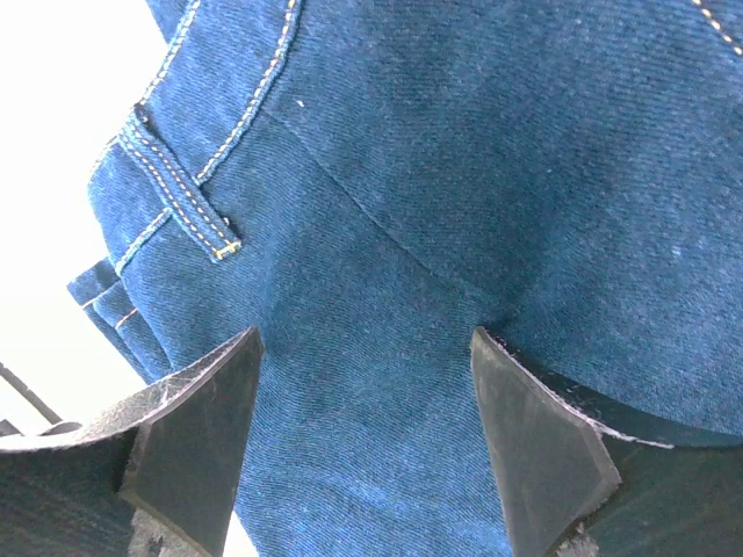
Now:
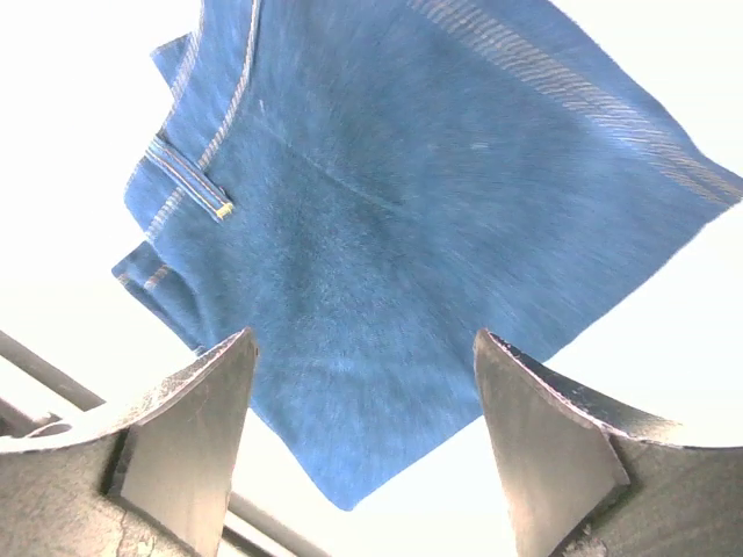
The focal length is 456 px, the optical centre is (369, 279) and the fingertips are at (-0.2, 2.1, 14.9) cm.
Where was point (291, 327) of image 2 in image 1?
[303, 431]
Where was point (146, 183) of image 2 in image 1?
[122, 189]
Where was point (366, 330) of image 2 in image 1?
[409, 451]
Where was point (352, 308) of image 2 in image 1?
[394, 416]
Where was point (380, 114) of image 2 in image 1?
[493, 156]
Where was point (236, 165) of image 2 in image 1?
[251, 187]
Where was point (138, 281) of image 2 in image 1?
[105, 318]
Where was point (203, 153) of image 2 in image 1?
[206, 165]
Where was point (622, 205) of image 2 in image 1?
out of view
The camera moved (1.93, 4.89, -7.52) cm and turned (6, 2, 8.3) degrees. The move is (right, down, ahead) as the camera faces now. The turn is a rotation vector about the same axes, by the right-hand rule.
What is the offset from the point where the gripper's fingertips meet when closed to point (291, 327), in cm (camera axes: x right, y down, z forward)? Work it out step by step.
In image 1: (303, 431)
Lens distortion: small
Corrected for the turn = (303, 431) rotated by (-6, -2, -8.3) degrees = (311, 497)
Parallax in y = 497 - 327 = 170 px
Pixels from centre = 497 - 279 = 218 px
Depth = (focal length * move down - pixels from centre * move ahead) / parallax = (456 * 4.89 - 218 * (-7.52)) / 170 = (2229.84 - (-1639.36)) / 170 = 3869.2 / 170 = 22.8 cm
Right of the camera = (x - centre x) * depth / focal length = (291 - 369) * 22.8 / 456 = -3.9 cm
Down from the camera = (y - centre y) * depth / focal length = (327 - 279) * 22.8 / 456 = 2.4 cm
Offset = (right, down, depth) - fingertips = (-3.9, 2.4, 22.8) - (-0.2, 2.1, 14.9) = (-3.7, 0.3, 7.9) cm
Would closing now pinch that exact spot? no
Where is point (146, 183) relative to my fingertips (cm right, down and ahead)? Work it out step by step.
In image 1: (122, 189)
Lens distortion: small
Corrected for the turn = (122, 189) rotated by (-6, -2, -8.3) degrees = (97, 274)
Parallax in y = 274 - 183 = 91 px
Pixels from centre = 274 - 279 = -5 px
Depth = (focal length * move down - pixels from centre * move ahead) / parallax = (456 * 4.89 - (-5) * (-7.52)) / 91 = (2229.84 - 37.6) / 91 = 2192.24 / 91 = 24.1 cm
Right of the camera = (x - centre x) * depth / focal length = (146 - 369) * 24.1 / 456 = -11.8 cm
Down from the camera = (y - centre y) * depth / focal length = (183 - 279) * 24.1 / 456 = -5.1 cm
Offset = (right, down, depth) - fingertips = (-11.8, -5.1, 24.1) - (-0.2, 2.1, 14.9) = (-11.6, -7.2, 9.2) cm
Would closing now pinch that exact spot? no
